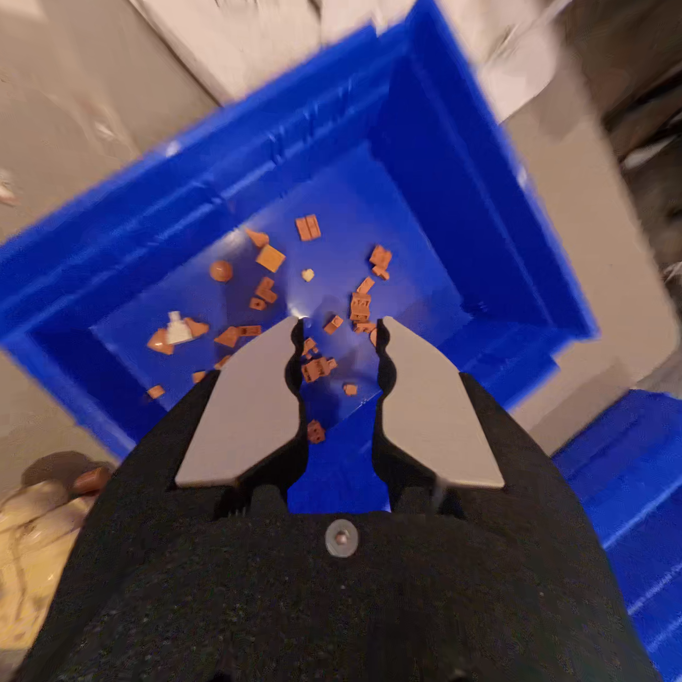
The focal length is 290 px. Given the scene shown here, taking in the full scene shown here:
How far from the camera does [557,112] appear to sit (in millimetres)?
268

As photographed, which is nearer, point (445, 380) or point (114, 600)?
point (114, 600)

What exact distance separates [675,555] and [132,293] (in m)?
0.628

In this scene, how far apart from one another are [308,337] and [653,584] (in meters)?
0.486

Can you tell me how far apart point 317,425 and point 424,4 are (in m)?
0.268

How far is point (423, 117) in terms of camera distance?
0.182 m

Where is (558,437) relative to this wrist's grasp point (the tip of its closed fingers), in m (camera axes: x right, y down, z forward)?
(0.240, 0.116, 0.172)

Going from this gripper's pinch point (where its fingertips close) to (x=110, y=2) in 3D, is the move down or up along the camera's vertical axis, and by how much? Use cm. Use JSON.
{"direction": "up", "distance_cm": 22.0}

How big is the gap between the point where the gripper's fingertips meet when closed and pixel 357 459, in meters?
0.119

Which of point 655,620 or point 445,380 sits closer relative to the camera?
point 445,380

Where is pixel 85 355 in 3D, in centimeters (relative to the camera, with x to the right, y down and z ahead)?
(-17.4, 1.0, 19.5)

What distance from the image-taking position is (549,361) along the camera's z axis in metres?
0.182

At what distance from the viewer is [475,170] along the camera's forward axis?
176 mm

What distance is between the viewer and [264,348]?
0.336 ft

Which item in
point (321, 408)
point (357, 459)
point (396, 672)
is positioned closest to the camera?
point (396, 672)

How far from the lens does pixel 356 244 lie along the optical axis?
9.59 inches

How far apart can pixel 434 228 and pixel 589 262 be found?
0.186 m

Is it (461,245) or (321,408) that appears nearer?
(461,245)

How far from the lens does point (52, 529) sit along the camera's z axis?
0.168 m

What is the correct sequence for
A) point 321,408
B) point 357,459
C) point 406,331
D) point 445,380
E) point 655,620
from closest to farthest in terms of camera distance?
point 445,380 → point 406,331 → point 357,459 → point 321,408 → point 655,620

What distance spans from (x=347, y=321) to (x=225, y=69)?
0.190m

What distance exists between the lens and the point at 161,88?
205 mm

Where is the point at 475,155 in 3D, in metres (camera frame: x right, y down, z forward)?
(0.080, -0.110, 0.170)

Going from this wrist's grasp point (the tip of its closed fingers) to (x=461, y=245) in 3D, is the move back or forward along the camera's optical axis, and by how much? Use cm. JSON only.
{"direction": "forward", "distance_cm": 8.2}

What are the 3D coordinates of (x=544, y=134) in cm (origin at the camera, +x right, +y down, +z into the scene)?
(19.0, -19.3, 26.8)

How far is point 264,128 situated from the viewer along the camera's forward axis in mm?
148

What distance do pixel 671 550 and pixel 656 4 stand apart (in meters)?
2.070
